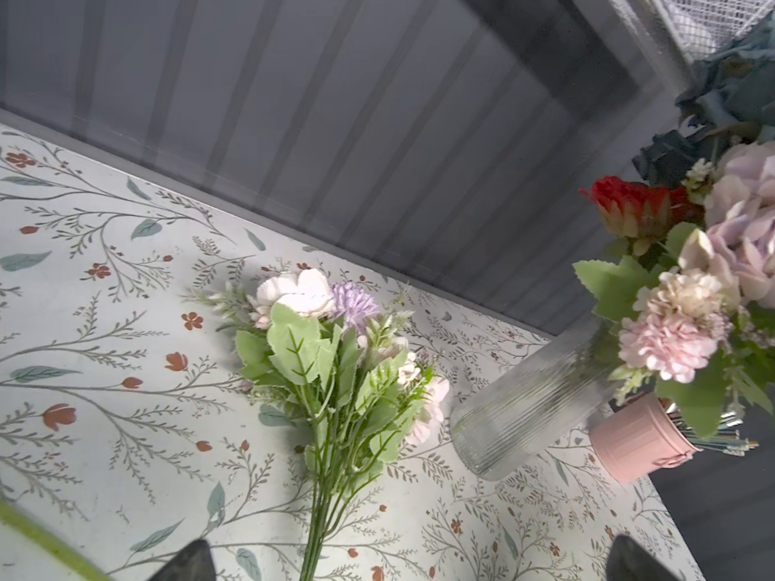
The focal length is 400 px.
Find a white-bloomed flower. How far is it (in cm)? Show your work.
Pixel: (303, 291)
Endpoints: (251, 305), (331, 289)
Span in pixels = √((331 − 251)² + (305 − 289)²) = 82 px
Actual span ≈ 5.6 cm
Depth = focal length × actual span ÷ span in pixels = 400 × 5.6 ÷ 82 = 27.3 cm
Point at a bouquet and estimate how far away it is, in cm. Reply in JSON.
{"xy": [331, 363], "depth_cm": 29.3}
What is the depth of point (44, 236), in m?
0.285
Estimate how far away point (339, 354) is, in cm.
30.5
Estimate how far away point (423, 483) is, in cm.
36.6
